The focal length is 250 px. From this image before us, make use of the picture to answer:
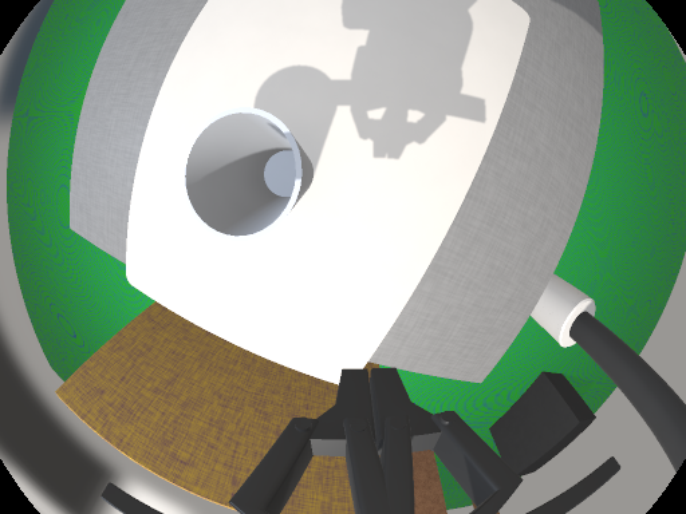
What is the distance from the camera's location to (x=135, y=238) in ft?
0.81

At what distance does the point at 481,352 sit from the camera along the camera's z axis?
28.5 centimetres

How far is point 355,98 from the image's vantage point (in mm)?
195

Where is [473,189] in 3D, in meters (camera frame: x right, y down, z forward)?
(0.131, -0.068, 0.219)

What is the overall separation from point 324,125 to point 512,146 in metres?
0.20

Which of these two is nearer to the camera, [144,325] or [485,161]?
[485,161]

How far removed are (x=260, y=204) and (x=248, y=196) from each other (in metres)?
0.01

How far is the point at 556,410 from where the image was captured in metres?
1.00

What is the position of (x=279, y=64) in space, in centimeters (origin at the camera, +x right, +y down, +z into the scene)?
(-6.2, -18.7, 18.4)

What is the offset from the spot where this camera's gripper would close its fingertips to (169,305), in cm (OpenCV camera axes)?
(-24.6, 2.1, 19.0)

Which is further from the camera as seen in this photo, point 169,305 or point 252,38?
point 169,305

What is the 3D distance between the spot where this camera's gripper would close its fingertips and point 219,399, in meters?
0.55

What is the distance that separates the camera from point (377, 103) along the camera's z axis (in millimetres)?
197

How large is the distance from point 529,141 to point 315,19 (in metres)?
0.26

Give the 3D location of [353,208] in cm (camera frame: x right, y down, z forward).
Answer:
(0.9, -4.6, 23.0)

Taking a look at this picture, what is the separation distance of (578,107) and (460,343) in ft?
1.17

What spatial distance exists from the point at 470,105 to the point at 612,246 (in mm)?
1903

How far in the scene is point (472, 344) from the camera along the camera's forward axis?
28.0cm

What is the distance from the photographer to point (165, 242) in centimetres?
24.6

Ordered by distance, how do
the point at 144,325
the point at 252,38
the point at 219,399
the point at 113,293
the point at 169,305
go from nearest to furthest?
1. the point at 252,38
2. the point at 169,305
3. the point at 219,399
4. the point at 144,325
5. the point at 113,293

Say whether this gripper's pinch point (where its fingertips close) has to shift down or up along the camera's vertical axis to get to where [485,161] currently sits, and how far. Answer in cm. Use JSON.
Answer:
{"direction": "up", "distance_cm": 14.3}

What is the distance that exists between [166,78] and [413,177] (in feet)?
1.00

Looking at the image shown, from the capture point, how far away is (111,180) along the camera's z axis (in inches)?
8.66

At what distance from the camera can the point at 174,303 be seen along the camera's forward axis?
274 mm

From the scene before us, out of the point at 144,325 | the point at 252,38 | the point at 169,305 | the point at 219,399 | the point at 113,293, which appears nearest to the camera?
the point at 252,38

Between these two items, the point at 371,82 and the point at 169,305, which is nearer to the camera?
the point at 371,82
